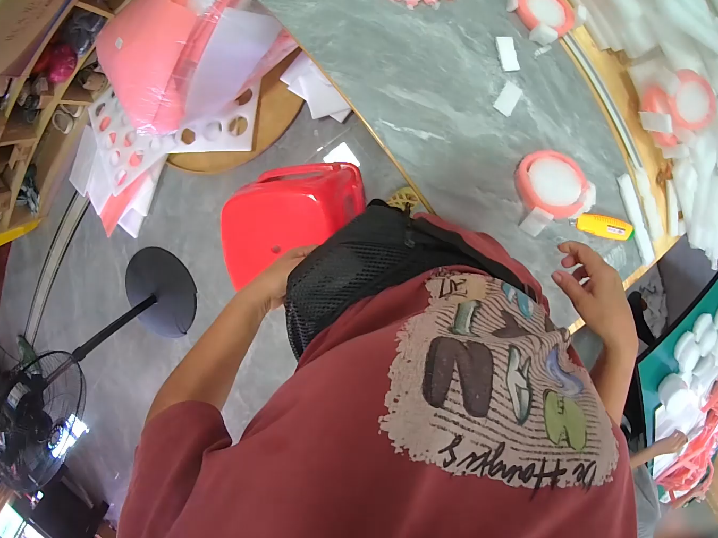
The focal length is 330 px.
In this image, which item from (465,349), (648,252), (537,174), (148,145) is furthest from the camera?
(148,145)

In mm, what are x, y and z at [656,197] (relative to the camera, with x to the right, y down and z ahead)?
(576, -153, 427)

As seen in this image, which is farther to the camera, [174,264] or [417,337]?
[174,264]

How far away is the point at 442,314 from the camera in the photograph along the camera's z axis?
0.665 ft

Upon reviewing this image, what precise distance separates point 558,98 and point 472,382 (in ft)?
1.581

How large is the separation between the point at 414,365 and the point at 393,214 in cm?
19.7

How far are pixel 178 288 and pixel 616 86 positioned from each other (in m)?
1.690

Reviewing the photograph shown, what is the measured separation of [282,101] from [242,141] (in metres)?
0.213

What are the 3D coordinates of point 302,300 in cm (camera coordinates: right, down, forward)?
(-5.2, 2.9, 29.7)

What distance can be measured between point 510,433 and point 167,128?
110.4cm

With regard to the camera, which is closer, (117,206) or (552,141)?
(552,141)

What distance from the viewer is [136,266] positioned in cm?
133.4

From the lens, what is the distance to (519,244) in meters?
0.463

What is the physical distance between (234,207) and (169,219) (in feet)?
2.417

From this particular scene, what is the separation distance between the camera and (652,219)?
43.6 centimetres

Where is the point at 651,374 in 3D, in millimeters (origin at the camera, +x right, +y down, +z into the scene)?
(717, 253, 528)

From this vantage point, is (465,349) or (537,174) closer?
(465,349)

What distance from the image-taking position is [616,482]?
0.421 feet

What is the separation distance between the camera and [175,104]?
0.767 metres

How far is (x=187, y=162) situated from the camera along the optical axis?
3.689 feet

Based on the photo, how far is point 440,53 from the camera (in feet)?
1.278

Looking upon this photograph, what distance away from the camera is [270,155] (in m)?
1.147

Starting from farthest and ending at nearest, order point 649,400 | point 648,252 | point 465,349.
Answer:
point 649,400
point 648,252
point 465,349
